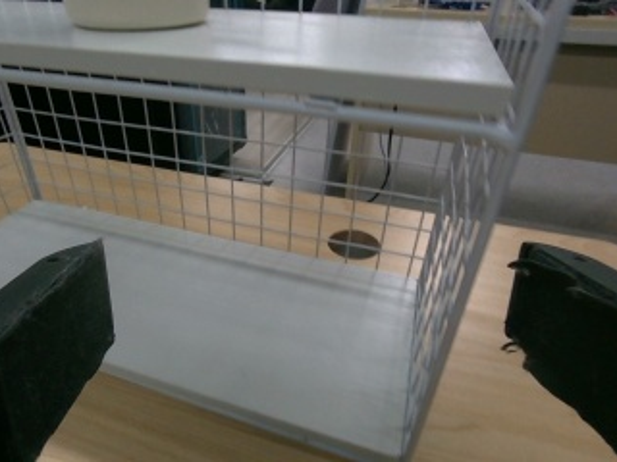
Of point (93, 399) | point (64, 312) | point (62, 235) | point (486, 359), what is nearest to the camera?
point (64, 312)

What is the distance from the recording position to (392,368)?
0.898 ft

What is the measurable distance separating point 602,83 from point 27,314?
175.0 cm

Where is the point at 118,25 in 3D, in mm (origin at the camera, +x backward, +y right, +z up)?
(-182, -86, 93)

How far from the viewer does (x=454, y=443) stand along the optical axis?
0.249 meters

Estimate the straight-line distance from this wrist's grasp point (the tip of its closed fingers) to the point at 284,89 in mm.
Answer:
61

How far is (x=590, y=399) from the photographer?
74 mm

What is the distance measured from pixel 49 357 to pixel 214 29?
17.3cm

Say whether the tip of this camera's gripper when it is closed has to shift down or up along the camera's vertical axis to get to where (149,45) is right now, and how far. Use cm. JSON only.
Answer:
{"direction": "up", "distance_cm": 7.9}

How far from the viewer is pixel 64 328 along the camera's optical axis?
69mm

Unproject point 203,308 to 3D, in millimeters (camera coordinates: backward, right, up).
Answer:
(-309, -79, -59)

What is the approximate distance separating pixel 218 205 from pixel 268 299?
0.587ft

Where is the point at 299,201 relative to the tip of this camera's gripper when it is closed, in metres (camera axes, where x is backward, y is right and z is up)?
(-0.363, -0.010, 0.040)

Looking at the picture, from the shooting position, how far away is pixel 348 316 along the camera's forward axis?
1.020 ft

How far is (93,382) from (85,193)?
28.9cm

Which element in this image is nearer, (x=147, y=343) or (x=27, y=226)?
(x=147, y=343)

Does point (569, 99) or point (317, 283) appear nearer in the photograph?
point (317, 283)

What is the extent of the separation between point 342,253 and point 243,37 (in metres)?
0.248

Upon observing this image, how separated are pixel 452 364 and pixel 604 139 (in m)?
1.578

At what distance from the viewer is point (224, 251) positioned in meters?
0.369

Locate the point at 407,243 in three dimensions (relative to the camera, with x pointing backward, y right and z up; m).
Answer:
(-0.416, 0.095, -0.012)

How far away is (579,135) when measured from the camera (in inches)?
60.19

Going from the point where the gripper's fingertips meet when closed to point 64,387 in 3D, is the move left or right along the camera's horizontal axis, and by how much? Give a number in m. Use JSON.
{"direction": "left", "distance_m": 0.042}

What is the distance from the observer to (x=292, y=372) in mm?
265

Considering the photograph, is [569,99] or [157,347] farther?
[569,99]

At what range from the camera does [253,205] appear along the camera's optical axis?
466 mm

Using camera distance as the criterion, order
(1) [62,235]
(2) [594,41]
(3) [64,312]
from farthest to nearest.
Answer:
1. (2) [594,41]
2. (1) [62,235]
3. (3) [64,312]
